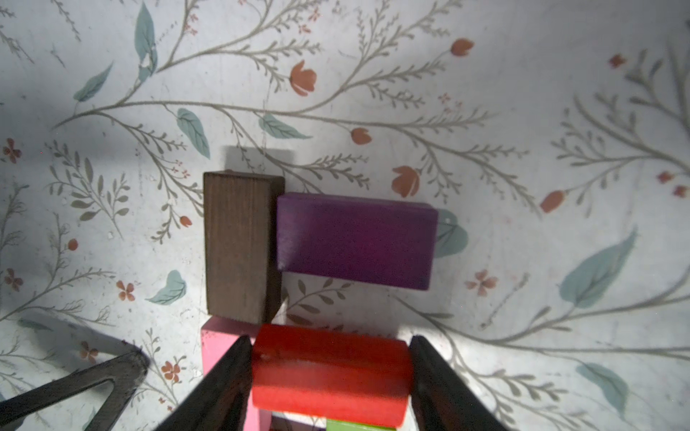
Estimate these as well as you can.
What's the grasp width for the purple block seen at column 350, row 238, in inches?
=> Best guess: 1.2 in.
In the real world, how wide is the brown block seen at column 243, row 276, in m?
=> 0.030 m wide.
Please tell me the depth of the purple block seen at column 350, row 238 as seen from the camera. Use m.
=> It's 0.090 m away.
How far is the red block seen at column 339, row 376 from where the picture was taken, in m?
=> I'd estimate 0.088 m.
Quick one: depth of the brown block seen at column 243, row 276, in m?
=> It's about 0.101 m away.
